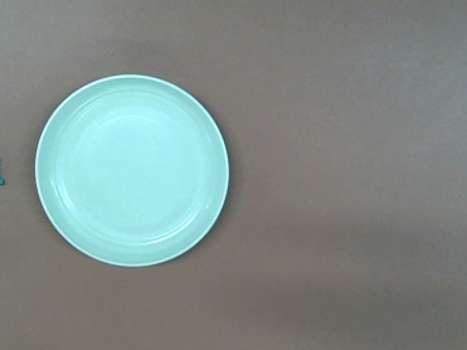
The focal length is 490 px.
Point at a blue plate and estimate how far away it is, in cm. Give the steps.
Location: (131, 159)
Endpoints: (35, 171), (228, 171)
Size in the image = 228 − 35 = 193 px
True size ≈ 19.8 cm
Depth = focal length × true size ÷ size in the image = 490 × 19.8 ÷ 193 = 50.3 cm
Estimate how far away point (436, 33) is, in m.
0.493
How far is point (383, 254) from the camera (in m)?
0.540
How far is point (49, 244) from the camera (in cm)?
54.4
